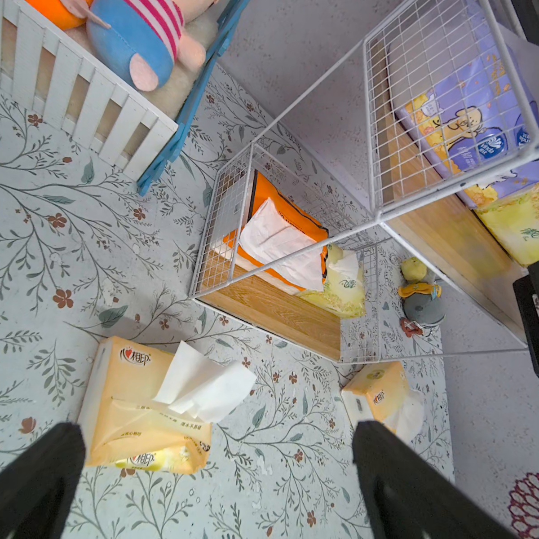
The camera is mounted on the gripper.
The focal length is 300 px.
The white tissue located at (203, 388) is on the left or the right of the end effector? left
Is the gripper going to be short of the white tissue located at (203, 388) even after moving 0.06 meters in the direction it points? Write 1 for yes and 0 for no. 1
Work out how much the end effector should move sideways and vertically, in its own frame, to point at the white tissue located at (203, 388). 0.020 meters left, 0.119 meters down
